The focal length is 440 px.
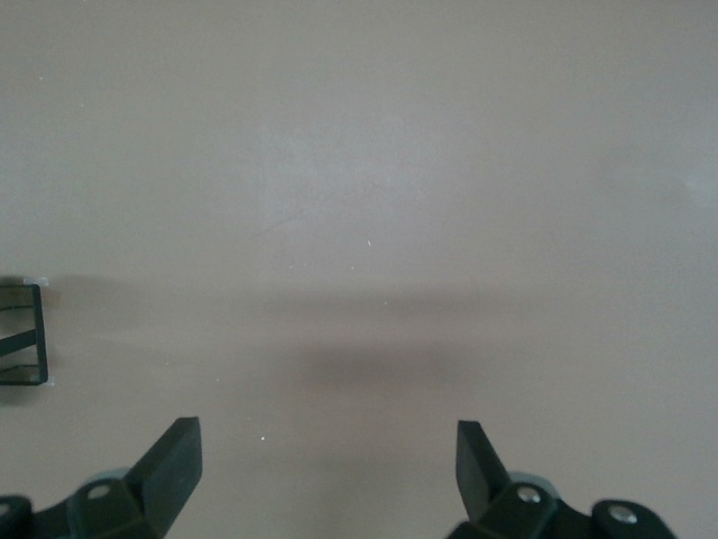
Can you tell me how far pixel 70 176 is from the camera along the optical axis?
1.774 ft

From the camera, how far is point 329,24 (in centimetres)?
52.5

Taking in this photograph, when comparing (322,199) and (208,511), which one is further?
(208,511)

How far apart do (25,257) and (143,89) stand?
26.4 centimetres

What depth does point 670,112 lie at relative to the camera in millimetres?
541

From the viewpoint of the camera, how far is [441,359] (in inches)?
22.60

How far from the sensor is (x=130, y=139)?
21.14 inches

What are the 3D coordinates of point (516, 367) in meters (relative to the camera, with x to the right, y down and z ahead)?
(0.206, 0.128, 0.576)

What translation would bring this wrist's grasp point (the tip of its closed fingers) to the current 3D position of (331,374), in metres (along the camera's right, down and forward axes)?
(-0.029, 0.077, 0.411)

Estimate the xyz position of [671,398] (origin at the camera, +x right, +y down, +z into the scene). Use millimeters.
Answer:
(420, 172, 583)

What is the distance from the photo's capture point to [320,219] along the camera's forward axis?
0.55 metres

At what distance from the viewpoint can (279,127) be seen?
53.8cm

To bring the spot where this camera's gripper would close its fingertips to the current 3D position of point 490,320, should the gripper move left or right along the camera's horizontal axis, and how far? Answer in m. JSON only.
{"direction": "right", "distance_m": 0.180}

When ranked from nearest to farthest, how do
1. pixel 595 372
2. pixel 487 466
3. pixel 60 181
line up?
pixel 487 466 < pixel 60 181 < pixel 595 372

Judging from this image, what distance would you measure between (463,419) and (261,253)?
34.7 centimetres

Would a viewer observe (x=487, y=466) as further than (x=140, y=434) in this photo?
No

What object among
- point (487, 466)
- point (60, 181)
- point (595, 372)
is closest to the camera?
point (487, 466)

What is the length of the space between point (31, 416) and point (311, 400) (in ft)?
1.23

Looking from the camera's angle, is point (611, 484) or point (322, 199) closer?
point (322, 199)

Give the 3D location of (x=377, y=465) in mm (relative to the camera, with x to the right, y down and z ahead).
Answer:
(21, 264, 589)

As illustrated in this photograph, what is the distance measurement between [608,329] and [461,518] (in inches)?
12.88

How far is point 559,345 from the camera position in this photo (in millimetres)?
574

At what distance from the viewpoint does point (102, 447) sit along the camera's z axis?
0.58 metres

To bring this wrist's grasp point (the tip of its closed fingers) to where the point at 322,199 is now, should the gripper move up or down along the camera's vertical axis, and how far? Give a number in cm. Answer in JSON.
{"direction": "up", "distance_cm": 15.0}

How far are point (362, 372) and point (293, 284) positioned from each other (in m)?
0.15

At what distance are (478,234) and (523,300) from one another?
10.6cm

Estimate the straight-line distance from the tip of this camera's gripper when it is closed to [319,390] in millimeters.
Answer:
427
